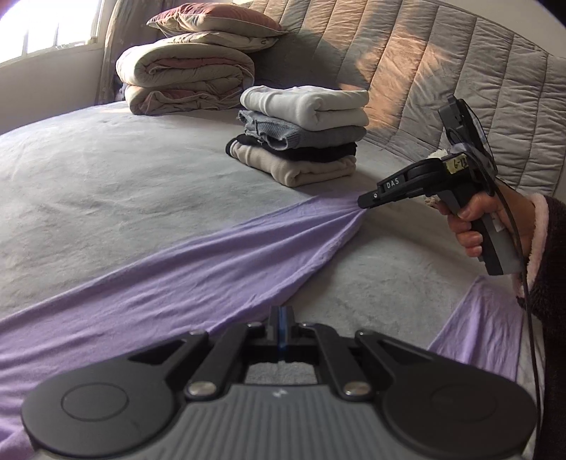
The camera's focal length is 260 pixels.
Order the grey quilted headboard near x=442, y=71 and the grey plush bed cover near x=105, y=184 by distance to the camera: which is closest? The grey plush bed cover is nearer.
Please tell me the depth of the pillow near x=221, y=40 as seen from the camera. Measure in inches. Roughly 30in from the viewpoint.
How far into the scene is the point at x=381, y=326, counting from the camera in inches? 8in from the camera.
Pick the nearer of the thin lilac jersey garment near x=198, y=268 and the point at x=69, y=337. the point at x=69, y=337
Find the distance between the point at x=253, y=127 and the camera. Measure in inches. The point at x=253, y=127 sits about 16in away.
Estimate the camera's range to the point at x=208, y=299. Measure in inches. Maybe 8in.
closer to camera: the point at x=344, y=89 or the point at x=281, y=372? The point at x=281, y=372.
